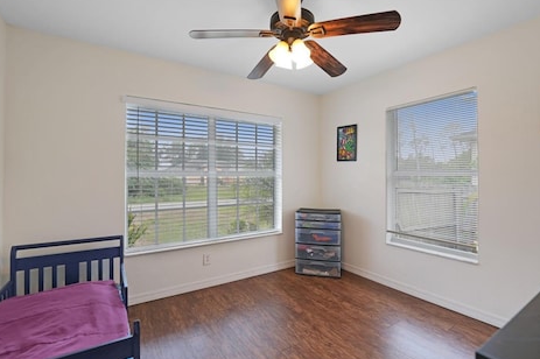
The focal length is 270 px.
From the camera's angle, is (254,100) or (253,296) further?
(254,100)

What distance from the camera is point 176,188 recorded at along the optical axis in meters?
2.93

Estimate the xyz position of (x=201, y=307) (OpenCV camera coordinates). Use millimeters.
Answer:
(-646, 1202, 2600)

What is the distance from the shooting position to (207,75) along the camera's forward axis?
9.83 ft

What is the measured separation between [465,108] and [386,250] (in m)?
1.64

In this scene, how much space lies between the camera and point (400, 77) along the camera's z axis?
2.86m

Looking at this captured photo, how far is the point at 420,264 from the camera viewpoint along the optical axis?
272 centimetres

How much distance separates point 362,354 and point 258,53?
2.63m

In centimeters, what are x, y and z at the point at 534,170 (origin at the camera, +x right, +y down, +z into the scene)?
(201, -7, 200)

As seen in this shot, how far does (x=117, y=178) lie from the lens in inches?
101

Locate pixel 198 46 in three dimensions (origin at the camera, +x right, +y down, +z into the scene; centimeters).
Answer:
(-64, -122, 245)

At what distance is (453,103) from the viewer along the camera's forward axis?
253cm

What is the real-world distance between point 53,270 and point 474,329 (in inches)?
134

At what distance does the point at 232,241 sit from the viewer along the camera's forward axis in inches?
127

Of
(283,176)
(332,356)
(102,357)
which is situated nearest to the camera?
(102,357)

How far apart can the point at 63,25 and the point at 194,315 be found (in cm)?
261

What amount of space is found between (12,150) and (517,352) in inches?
119

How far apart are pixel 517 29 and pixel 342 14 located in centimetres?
140

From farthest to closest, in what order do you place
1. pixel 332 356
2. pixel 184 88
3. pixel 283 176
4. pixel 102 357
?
pixel 283 176 > pixel 184 88 > pixel 332 356 > pixel 102 357

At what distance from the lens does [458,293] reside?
2425 millimetres

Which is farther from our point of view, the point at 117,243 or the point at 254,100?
the point at 254,100

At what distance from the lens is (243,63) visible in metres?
2.81
